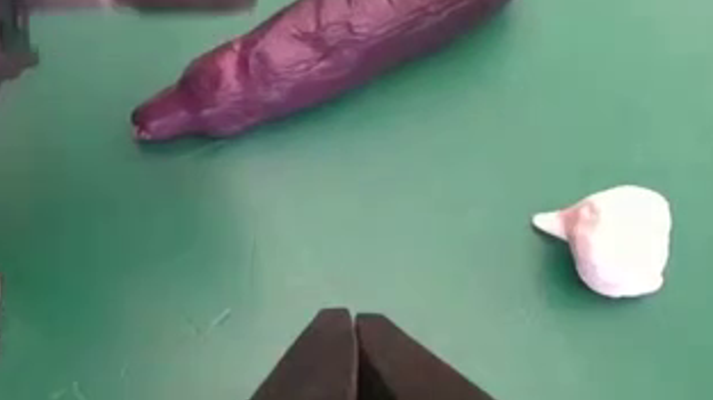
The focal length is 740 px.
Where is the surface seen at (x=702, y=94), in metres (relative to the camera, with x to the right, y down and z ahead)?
(0.128, -0.039, 0.288)

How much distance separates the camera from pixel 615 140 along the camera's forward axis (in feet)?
0.897

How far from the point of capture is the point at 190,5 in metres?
0.150

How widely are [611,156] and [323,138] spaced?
0.102 meters

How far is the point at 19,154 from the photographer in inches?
9.65

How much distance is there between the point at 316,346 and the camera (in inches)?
3.56

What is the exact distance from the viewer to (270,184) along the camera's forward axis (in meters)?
0.250

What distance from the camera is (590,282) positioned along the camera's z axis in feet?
0.780

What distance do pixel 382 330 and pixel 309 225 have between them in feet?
0.482

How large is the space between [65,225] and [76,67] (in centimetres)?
6.5

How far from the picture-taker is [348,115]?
266 millimetres

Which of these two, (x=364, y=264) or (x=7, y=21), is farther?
(x=364, y=264)

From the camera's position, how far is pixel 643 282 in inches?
9.26

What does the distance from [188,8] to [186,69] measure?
3.84 inches

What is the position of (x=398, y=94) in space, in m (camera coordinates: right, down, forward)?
(0.015, -0.038, 0.273)

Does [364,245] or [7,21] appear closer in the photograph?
[7,21]

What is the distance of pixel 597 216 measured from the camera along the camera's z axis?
230mm

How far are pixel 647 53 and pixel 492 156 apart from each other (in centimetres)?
8.1

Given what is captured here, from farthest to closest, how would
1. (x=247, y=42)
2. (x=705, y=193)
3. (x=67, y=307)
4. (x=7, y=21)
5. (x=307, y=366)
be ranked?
(x=705, y=193)
(x=247, y=42)
(x=67, y=307)
(x=7, y=21)
(x=307, y=366)

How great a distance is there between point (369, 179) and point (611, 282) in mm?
83

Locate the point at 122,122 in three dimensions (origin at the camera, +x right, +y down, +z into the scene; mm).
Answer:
(-83, -27, 255)

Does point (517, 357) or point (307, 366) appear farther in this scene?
point (517, 357)

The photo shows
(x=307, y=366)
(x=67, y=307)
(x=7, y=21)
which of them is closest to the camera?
(x=307, y=366)
